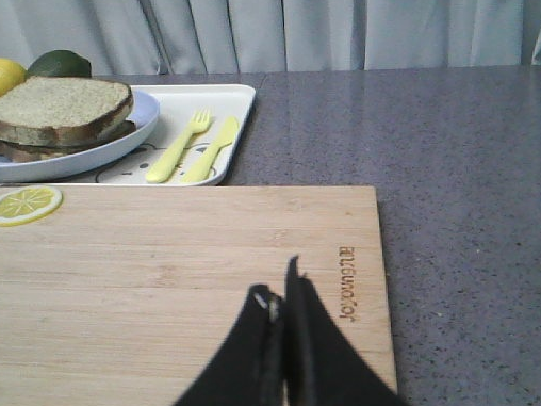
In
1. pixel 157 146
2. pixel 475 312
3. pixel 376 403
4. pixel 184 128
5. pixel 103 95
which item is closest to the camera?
pixel 376 403

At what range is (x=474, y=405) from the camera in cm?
27.4

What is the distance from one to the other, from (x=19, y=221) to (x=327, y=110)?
364mm

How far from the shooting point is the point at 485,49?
0.715m

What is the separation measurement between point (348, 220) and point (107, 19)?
556 millimetres

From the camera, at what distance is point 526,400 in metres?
0.274

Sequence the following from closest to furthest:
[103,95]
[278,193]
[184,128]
1. [278,193]
2. [103,95]
3. [184,128]

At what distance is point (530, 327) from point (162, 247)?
0.243 meters

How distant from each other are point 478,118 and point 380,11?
0.221 m

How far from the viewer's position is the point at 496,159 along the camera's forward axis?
1.624 ft

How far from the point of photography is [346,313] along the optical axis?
311 mm

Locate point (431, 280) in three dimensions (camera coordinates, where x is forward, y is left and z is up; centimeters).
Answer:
(35.5, -10.8, -5.2)

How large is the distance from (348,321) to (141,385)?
11.8cm

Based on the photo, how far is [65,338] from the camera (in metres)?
0.309

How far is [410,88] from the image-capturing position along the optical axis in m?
0.673

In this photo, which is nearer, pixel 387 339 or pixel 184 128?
pixel 387 339

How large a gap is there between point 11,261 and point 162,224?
10.7 centimetres

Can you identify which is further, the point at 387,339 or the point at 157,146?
the point at 157,146

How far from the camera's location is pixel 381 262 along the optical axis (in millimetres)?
347

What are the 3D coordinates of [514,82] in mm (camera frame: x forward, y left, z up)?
(669, -313, 154)

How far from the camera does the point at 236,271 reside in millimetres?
349

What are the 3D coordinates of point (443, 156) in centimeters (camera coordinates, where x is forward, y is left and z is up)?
(50.8, -16.8, 4.6)

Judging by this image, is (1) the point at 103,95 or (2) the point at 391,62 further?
(2) the point at 391,62
